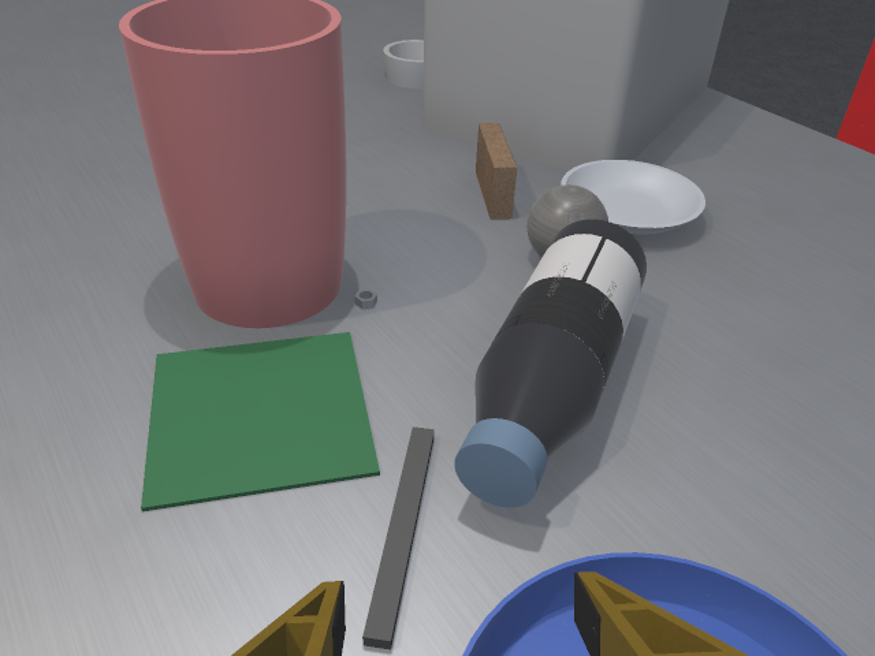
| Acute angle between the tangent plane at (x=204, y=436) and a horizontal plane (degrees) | 0 |
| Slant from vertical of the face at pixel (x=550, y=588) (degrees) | 11 |
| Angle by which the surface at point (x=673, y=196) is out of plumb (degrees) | 53 |
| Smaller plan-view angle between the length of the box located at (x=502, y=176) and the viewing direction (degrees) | 7 |
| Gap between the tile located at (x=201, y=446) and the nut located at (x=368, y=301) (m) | 0.02 |
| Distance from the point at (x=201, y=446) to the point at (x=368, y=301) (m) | 0.11 |
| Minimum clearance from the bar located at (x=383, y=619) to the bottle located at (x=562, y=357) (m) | 0.02 |
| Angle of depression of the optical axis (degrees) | 38 |
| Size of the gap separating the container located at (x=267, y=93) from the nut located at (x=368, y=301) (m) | 0.01 |
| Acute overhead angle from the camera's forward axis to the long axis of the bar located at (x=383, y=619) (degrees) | 7 |
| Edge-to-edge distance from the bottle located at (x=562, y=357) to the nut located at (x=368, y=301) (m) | 0.07 |
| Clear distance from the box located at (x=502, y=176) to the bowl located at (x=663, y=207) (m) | 0.03 |
